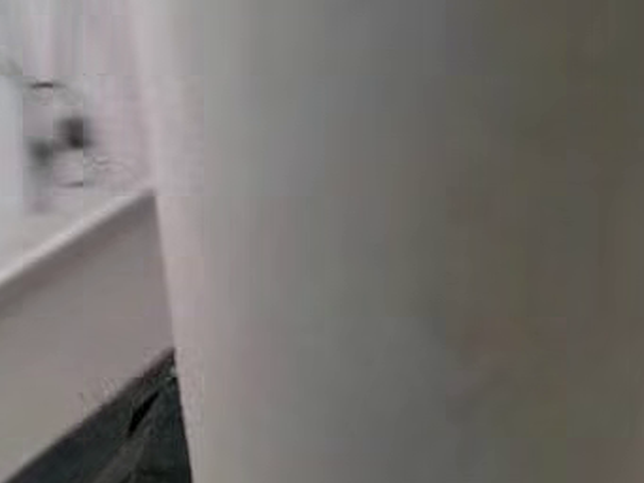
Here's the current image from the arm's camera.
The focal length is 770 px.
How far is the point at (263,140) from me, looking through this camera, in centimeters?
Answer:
5 cm
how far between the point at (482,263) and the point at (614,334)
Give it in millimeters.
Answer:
10 mm
